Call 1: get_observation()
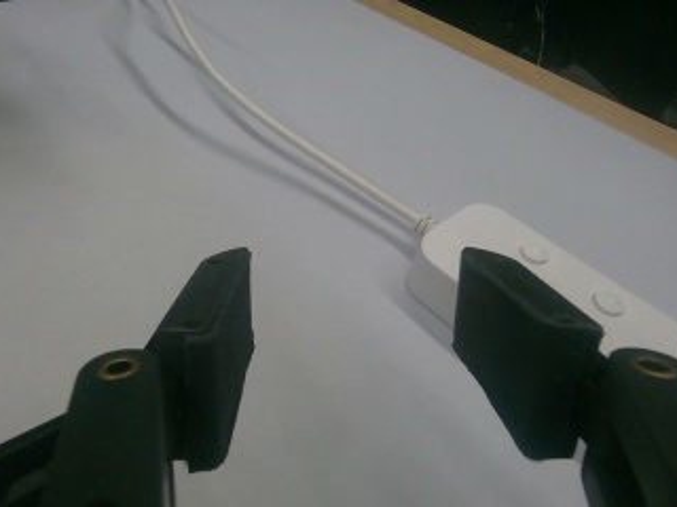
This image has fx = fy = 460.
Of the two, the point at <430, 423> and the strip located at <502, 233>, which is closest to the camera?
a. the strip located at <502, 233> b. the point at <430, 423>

b

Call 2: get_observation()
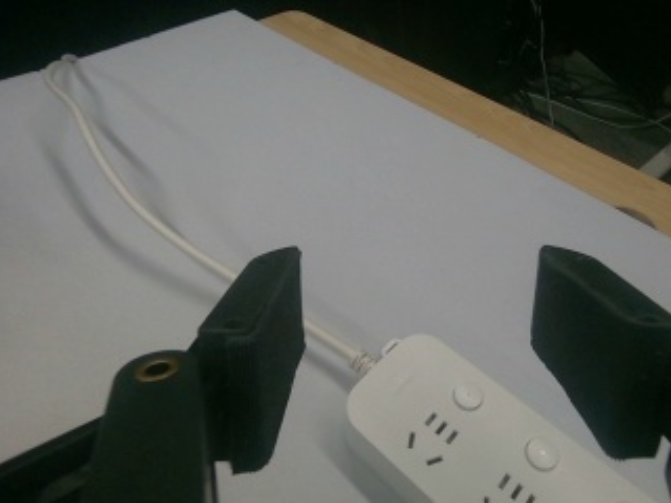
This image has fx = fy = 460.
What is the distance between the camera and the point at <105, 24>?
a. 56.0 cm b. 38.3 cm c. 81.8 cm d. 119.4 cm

a

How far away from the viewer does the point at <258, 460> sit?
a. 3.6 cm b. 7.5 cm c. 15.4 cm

b

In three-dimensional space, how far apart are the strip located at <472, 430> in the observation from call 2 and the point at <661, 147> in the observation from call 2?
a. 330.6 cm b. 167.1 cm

b

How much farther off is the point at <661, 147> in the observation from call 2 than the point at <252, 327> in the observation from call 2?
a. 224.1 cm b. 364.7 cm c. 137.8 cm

c

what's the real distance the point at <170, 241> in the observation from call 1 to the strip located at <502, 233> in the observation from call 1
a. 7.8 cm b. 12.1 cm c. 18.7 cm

c

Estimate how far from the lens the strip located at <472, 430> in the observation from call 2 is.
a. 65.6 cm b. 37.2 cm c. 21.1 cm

c

